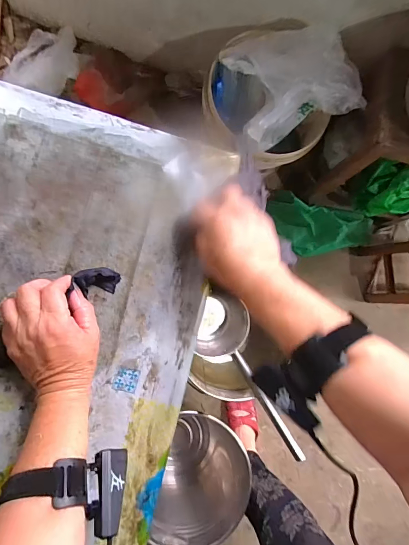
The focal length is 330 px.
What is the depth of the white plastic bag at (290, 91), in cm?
77.4
